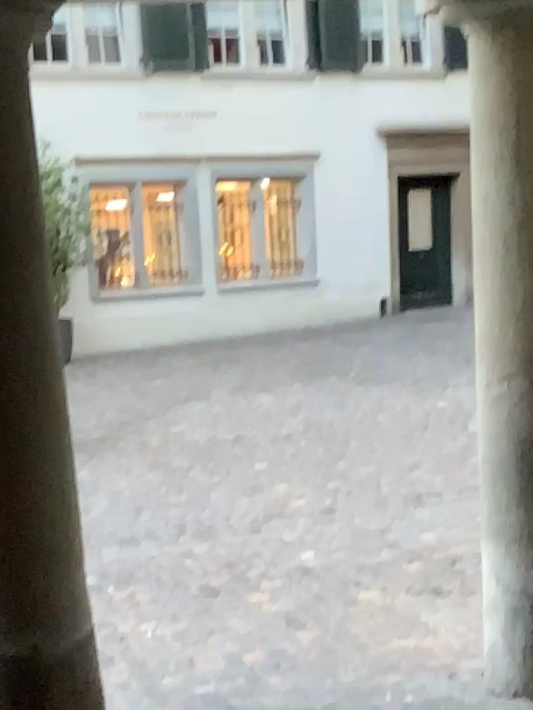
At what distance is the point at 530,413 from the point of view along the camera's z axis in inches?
178

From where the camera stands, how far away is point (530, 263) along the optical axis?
14.8 feet

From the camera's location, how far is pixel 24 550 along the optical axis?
4.05 meters

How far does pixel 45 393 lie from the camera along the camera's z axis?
410cm

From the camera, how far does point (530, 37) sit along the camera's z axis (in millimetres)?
4414
